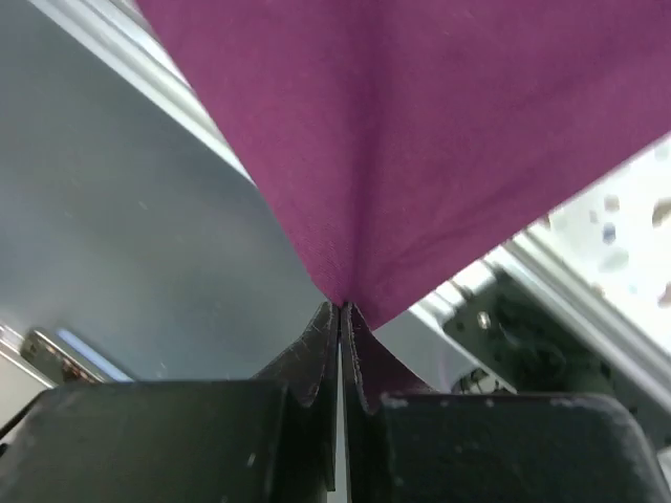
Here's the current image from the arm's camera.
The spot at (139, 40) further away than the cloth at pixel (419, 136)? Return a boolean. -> true
